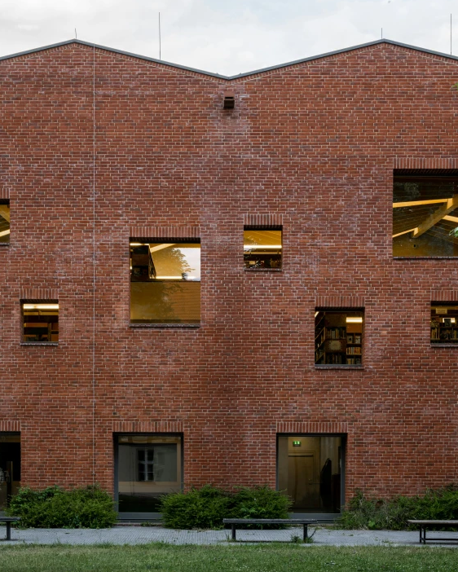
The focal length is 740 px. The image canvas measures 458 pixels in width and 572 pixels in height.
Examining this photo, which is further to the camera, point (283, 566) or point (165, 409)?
point (165, 409)

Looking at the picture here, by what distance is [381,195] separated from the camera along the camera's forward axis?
59.1ft

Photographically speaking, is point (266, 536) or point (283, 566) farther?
point (266, 536)

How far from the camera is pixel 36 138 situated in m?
18.1

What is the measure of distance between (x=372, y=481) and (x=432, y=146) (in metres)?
8.25

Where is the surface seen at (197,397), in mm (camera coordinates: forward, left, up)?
(17651, 751, -2664)

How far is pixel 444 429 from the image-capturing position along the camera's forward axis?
17578 mm

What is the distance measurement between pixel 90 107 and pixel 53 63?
1448mm

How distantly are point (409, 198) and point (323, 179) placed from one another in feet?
7.26

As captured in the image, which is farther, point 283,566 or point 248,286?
point 248,286

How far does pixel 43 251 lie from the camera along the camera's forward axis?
704 inches

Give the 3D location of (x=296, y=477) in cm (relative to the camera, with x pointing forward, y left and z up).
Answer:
(1774, -162, -460)

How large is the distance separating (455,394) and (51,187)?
1098cm

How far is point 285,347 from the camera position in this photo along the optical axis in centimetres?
1776

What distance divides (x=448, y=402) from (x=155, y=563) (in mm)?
8548

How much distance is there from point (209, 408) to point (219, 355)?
4.22 ft

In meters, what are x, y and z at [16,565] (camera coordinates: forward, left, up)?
(12.17, 3.51, -4.61)

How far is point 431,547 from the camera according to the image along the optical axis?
14566 mm

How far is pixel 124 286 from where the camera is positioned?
17.9 metres

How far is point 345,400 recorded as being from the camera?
17686 mm

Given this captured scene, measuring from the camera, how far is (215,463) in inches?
688
